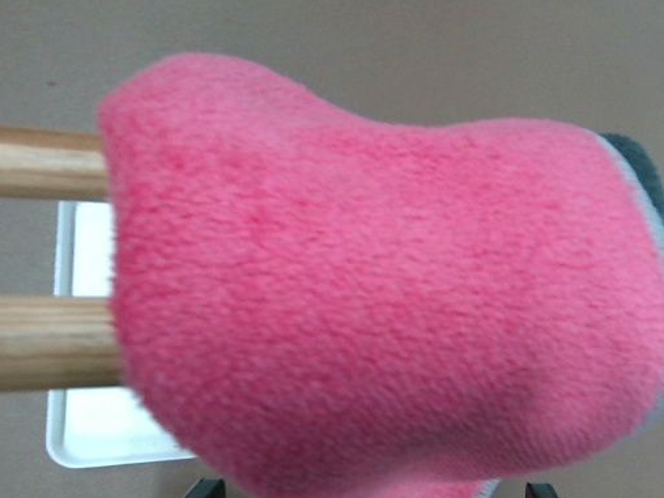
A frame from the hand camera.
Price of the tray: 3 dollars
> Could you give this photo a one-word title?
Fuzzy
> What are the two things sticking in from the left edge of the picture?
Wooden rods
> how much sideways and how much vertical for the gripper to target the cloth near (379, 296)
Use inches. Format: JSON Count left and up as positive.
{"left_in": 0, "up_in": 3}
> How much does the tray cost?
The tray costs 3 dollars.
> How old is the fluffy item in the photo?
Can't tell from the photo.
